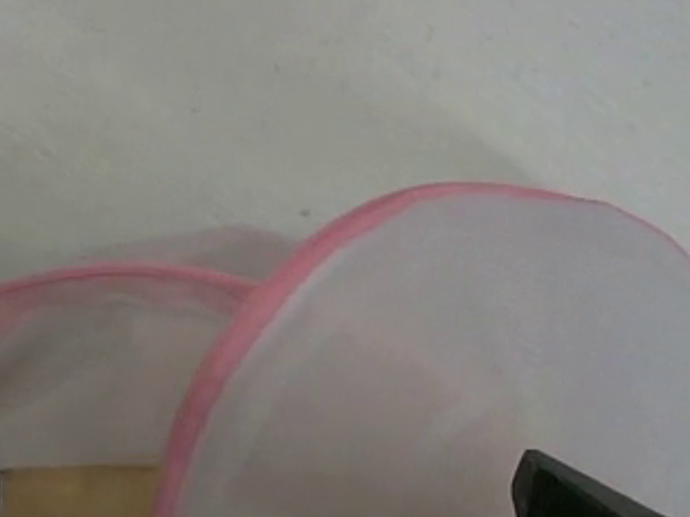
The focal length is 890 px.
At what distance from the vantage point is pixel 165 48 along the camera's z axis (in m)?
0.27

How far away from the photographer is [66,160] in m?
0.26

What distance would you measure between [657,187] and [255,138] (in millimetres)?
132

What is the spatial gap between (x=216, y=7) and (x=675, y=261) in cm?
16.6

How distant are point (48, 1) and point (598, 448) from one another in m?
0.22

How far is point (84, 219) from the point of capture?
25.5 centimetres

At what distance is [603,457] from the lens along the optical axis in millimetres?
297

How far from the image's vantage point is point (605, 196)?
11.58 inches

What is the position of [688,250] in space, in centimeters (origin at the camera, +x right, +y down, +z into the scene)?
(11.1, -0.2, 30.0)

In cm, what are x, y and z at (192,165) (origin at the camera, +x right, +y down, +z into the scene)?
(-4.6, -2.7, 26.4)

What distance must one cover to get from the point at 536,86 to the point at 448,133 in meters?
0.03

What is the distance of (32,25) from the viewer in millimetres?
257

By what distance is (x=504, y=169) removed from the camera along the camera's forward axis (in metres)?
0.29

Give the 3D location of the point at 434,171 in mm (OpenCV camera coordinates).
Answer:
(27, -26, 281)

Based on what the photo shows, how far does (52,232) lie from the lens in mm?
252

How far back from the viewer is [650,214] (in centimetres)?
29.8

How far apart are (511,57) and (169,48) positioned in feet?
0.35
